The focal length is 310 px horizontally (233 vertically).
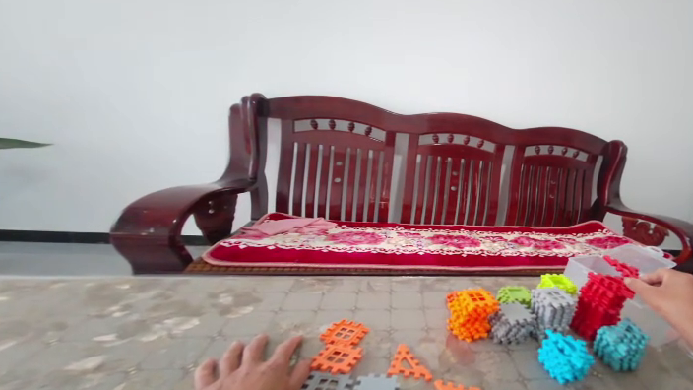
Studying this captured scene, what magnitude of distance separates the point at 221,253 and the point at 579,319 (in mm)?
920

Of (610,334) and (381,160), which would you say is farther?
(381,160)

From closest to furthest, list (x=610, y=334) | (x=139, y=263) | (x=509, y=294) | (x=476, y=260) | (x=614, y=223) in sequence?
(x=610, y=334) → (x=509, y=294) → (x=476, y=260) → (x=139, y=263) → (x=614, y=223)

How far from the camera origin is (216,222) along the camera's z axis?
4.005 feet

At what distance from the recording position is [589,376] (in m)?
0.323

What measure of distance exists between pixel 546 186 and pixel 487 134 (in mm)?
450

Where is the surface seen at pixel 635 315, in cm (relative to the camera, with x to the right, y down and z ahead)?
(52.8, 30.4, 42.4)

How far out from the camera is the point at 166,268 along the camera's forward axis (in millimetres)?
999

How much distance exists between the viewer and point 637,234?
1034 millimetres

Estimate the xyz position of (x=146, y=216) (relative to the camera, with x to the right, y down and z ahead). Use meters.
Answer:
(-0.442, 0.075, 0.952)

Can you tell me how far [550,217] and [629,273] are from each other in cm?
110.4

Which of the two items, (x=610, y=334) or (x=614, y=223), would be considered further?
(x=614, y=223)

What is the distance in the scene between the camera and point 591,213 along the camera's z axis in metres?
1.259

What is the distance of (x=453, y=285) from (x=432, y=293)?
5.7 cm

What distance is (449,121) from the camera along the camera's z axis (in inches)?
51.74

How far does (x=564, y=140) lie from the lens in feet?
4.112

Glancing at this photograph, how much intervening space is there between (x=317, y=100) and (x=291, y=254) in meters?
0.814

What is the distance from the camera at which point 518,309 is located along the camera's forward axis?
40.9cm

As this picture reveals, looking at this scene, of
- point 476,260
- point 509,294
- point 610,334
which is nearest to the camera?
point 610,334

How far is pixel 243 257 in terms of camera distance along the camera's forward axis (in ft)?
3.290

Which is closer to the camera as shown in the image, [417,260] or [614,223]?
[417,260]

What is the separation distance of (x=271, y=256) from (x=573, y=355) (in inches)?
32.68

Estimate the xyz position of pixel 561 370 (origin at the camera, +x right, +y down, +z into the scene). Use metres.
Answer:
(0.263, 0.301, 0.313)
